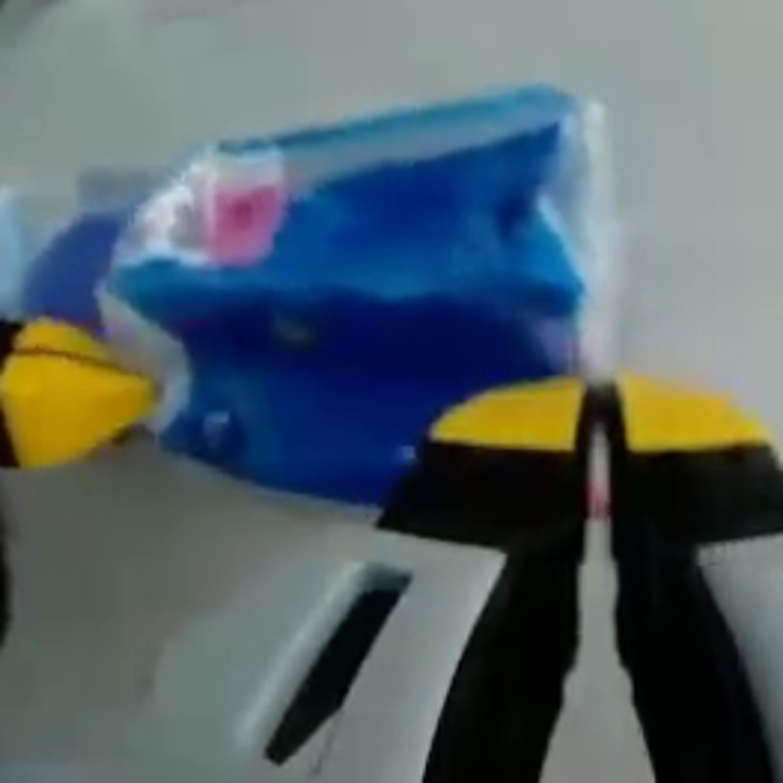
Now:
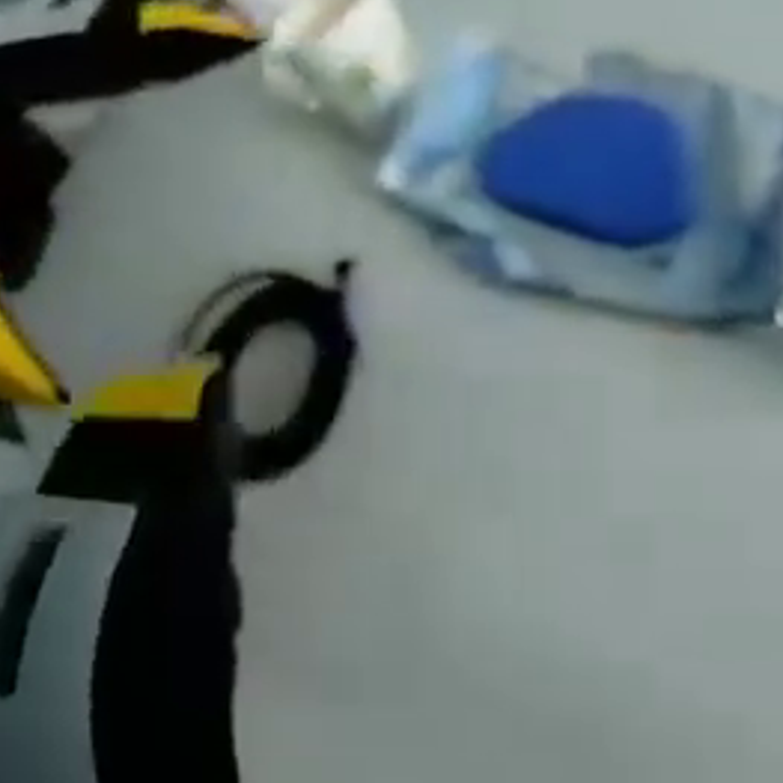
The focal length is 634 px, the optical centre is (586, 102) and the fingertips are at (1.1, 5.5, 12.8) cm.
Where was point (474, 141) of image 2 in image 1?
[22, 294]
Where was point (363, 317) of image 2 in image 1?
out of view
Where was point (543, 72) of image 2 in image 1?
[54, 208]
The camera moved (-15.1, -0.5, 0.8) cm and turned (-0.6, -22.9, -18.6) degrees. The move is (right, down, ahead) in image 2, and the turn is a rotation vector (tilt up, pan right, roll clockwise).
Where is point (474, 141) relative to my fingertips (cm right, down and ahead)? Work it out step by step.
Same point in image 1: (22, 294)
Lens distortion: too large to triangulate
Estimated depth ≈ 32.3 cm
Right of the camera = (x - centre x) * depth / focal length = (474 - 586) * 32.3 / 634 = -5.7 cm
Down from the camera = (y - centre y) * depth / focal length = (141 - 102) * 32.3 / 634 = 2.0 cm
From the fingertips = (right, down, depth) - fingertips = (-5.7, 2.0, 32.3) - (1.1, 5.5, 12.8) = (-6.8, -3.5, 19.5) cm
Between the fingers? no
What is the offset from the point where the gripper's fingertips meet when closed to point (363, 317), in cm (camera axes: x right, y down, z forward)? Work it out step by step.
Same point in image 1: out of view, so can't triangulate
Estimated depth ≈ 27.4 cm
Right of the camera ≈ -10.6 cm
Down from the camera ≈ 10.1 cm
From the fingertips = (right, down, depth) - fingertips = (-10.6, 10.1, 27.4) - (1.1, 5.5, 12.8) = (-11.7, 4.6, 14.6) cm
Between the fingers? no
